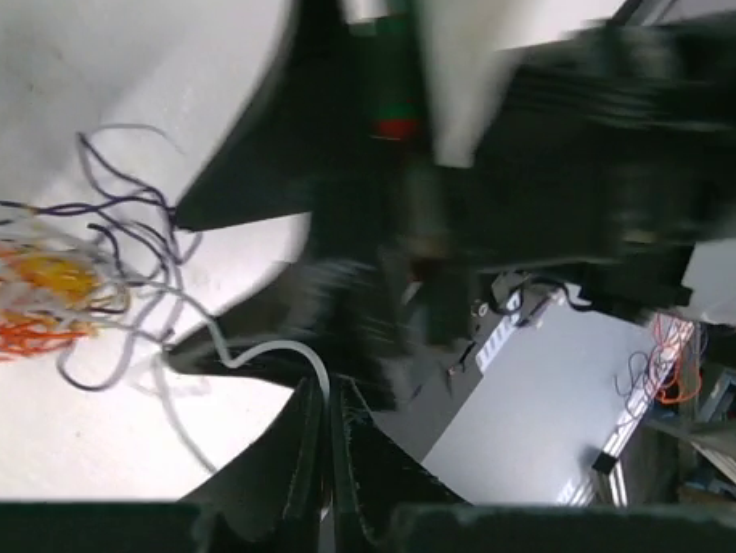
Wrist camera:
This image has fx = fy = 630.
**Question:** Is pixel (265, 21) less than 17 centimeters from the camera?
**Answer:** no

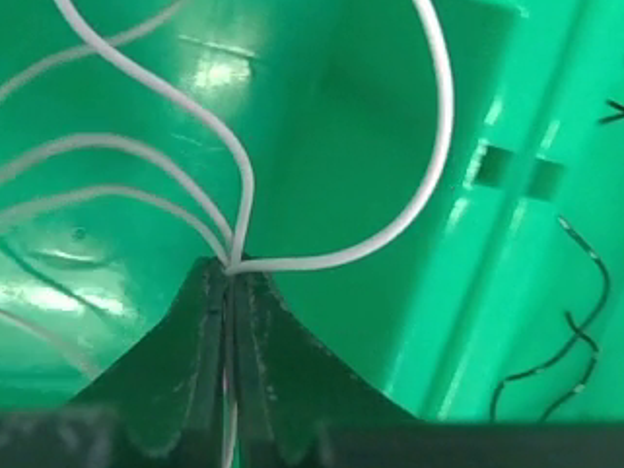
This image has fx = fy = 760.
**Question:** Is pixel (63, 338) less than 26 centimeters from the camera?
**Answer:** yes

